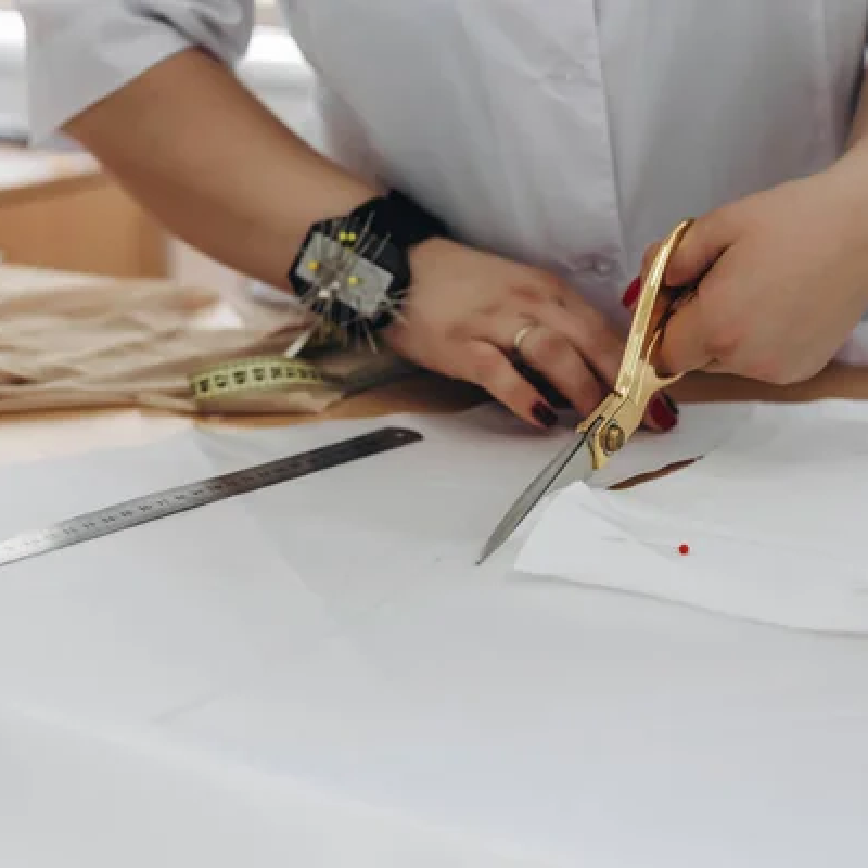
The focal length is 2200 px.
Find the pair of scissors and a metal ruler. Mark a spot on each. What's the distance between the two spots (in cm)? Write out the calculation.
Pair of scissors: pixel (613, 406), depth ≈ 110.4 cm
Metal ruler: pixel (100, 524), depth ≈ 106.3 cm
Gap in the image plane ≈ 25.7 cm
Depth gap = 110.4 - 106.3 = 4.1 cm
Straight-line distance = sqrt(gap in the image plane^2 + depth gap^2) = sqrt(25.7^2 + 4.1^2) = 26.0 cm
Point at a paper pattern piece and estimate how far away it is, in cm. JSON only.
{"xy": [838, 537], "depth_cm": 104.2}
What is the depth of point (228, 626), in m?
0.946
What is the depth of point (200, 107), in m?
1.359
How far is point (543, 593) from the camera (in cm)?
99.3
